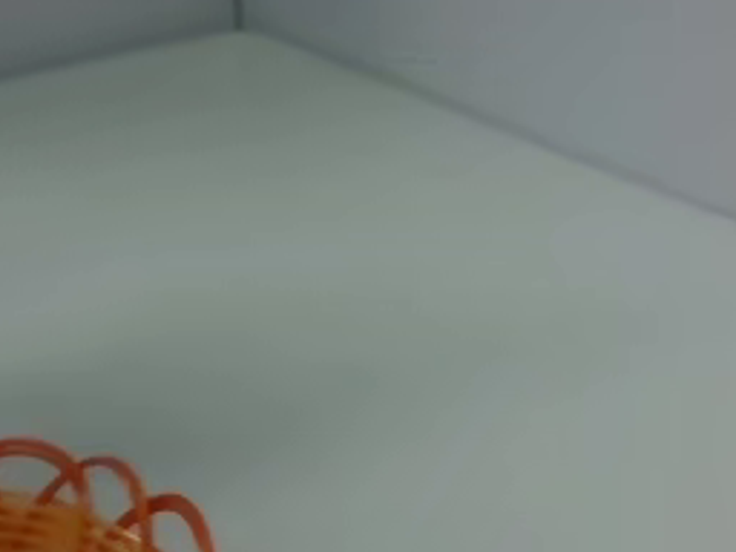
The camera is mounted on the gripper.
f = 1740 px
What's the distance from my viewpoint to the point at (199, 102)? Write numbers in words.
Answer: eighty-two centimetres
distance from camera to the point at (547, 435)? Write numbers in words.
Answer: fifty centimetres
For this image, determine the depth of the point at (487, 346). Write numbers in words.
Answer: fifty-six centimetres
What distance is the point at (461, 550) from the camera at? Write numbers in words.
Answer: forty-five centimetres
